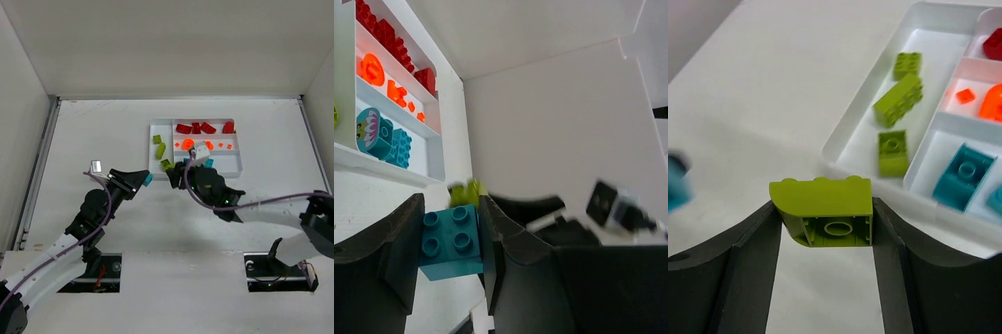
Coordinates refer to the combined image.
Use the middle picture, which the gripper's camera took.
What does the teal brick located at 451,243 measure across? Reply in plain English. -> In reality, the teal brick located at 451,243 is 2.8 cm wide.
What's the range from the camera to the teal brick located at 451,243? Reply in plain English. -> The depth of the teal brick located at 451,243 is 13.3 cm.
